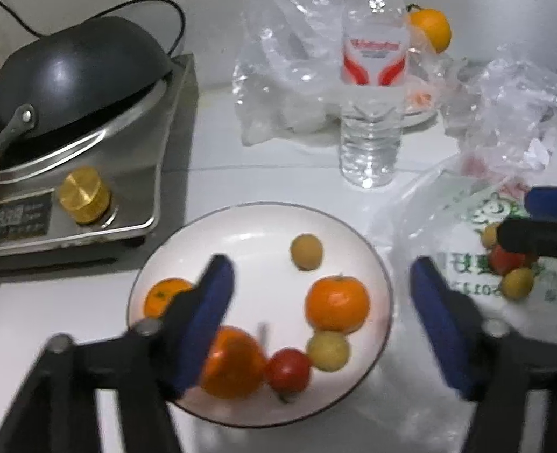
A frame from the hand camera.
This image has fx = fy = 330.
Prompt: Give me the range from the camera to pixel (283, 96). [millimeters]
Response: 359 mm

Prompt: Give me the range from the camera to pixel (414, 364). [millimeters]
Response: 187 mm

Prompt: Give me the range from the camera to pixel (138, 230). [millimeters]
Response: 222 mm

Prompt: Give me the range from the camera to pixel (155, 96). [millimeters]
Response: 342 mm

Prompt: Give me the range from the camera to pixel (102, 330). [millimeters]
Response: 230 mm

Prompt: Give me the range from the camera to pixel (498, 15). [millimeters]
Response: 503 mm

